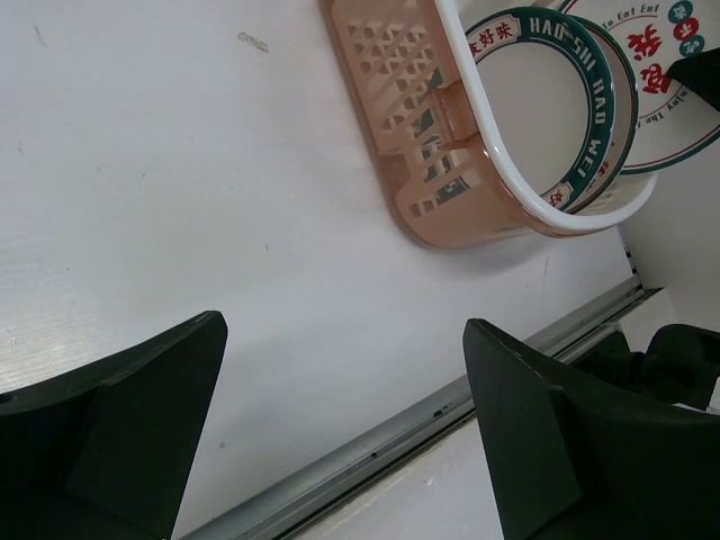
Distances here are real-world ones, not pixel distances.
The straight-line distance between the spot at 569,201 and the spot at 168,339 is 14 in.
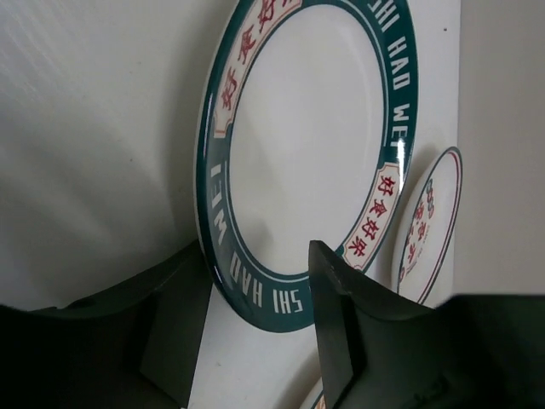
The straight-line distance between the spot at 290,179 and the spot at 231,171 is 2 in.
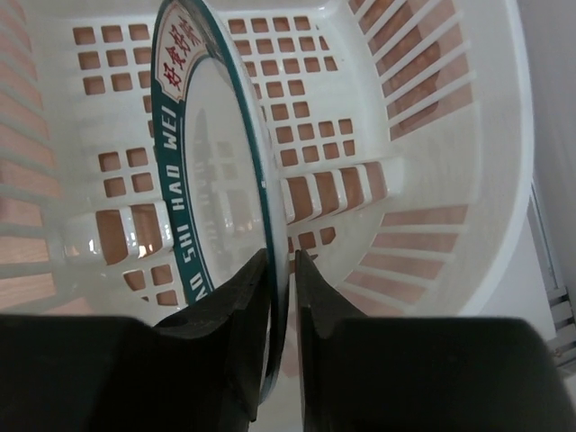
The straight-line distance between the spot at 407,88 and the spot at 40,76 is 12 in.
